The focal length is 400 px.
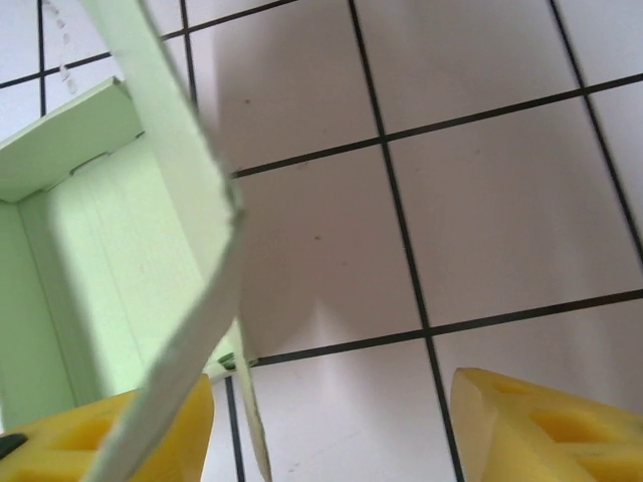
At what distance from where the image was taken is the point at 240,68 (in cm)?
22.9

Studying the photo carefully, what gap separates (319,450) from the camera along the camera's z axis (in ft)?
0.61

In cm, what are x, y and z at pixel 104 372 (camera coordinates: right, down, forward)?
(-11.5, 6.7, 20.9)

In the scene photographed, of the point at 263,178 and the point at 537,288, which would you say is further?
the point at 263,178

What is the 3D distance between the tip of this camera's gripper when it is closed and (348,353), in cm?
10.0

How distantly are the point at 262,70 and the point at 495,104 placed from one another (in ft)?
0.42

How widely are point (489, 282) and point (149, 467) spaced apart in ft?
0.54

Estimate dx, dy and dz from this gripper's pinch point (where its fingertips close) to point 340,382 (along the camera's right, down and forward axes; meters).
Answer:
(0.007, 0.031, 0.096)

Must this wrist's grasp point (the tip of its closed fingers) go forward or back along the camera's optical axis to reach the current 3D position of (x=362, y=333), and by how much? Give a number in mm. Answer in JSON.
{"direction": "forward", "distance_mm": 98}

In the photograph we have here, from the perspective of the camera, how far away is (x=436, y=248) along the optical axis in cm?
19.2

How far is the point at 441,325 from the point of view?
186mm

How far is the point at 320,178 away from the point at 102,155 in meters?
0.13

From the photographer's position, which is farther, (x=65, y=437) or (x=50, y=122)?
(x=50, y=122)

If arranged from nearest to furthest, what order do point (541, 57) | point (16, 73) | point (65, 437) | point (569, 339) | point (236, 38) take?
point (65, 437) < point (569, 339) < point (541, 57) < point (236, 38) < point (16, 73)

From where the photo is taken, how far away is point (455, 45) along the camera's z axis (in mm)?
209

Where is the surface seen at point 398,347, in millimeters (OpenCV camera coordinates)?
(36, 49, 187)

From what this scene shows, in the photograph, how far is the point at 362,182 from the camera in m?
0.20

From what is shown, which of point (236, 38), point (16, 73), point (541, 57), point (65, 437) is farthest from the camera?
point (16, 73)

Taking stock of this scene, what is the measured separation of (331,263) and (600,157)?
138 millimetres

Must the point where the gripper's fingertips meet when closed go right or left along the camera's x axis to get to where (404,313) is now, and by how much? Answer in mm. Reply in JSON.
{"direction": "right", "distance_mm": 38}

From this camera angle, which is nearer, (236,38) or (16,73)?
(236,38)

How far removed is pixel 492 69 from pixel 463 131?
37mm

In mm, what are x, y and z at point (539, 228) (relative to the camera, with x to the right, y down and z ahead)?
(103, -8, 186)

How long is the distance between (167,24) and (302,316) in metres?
0.20

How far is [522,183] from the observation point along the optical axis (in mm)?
191

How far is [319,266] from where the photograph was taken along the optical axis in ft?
0.66

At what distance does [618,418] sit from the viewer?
6.5 cm
